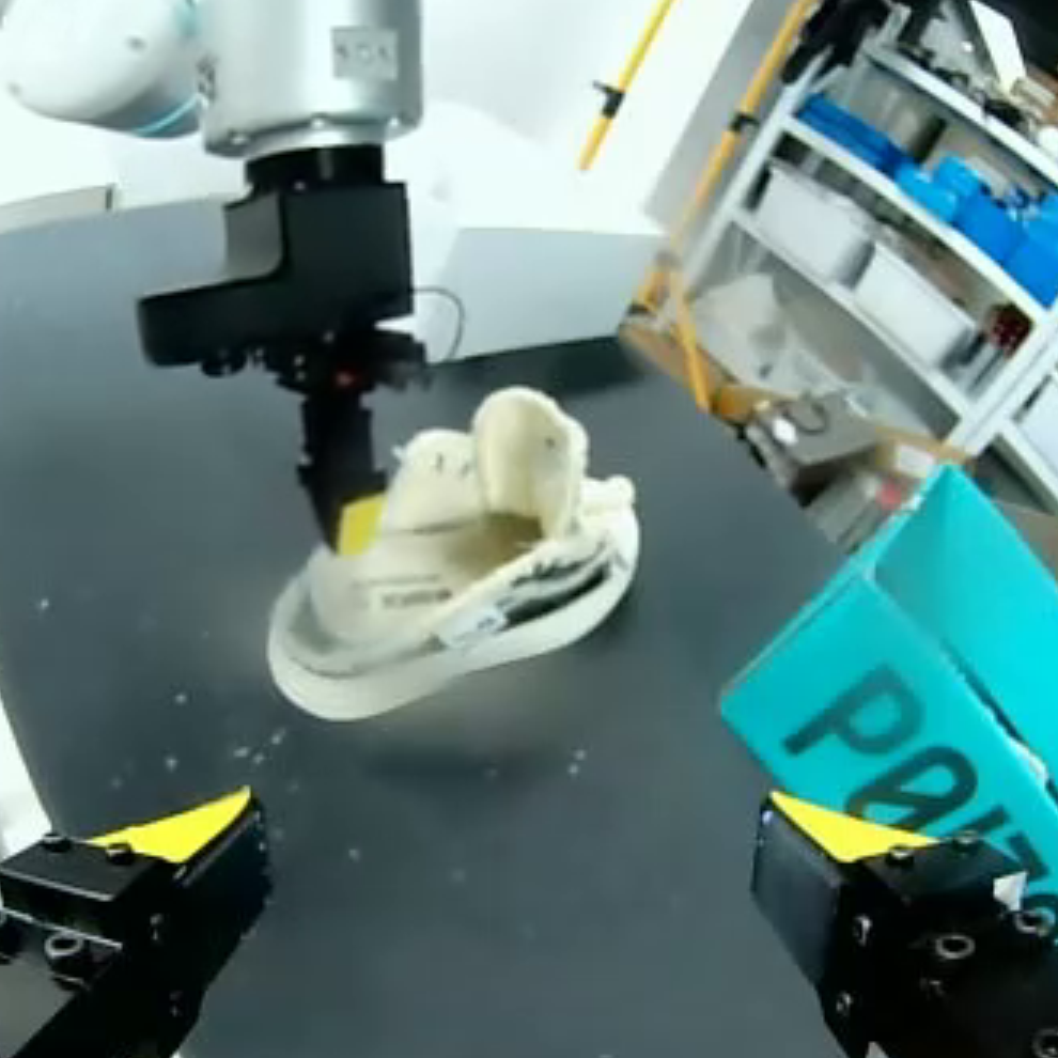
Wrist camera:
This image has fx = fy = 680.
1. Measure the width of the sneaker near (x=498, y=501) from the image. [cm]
12.4 cm
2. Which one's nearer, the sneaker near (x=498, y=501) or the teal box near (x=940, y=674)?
The closer one is the teal box.
